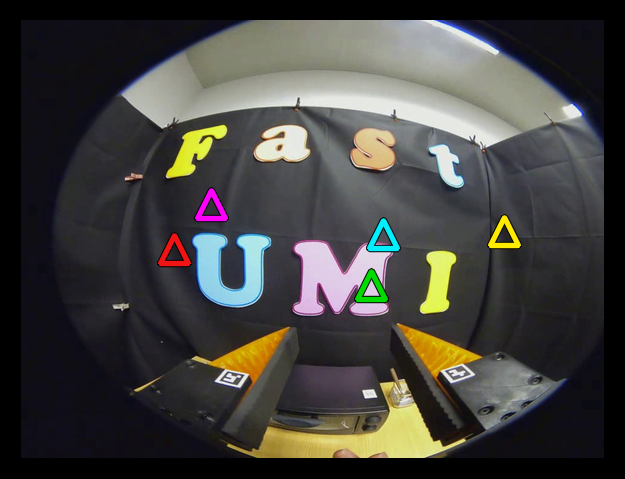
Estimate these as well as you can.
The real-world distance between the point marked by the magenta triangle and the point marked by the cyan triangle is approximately 66 cm.
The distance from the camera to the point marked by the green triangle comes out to 64 cm.
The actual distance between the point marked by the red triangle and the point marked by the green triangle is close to 78 cm.
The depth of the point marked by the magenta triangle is 70 cm.
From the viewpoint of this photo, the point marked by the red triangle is 67 cm away.
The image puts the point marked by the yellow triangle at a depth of 58 cm.
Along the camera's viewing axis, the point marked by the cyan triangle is 67 cm out.
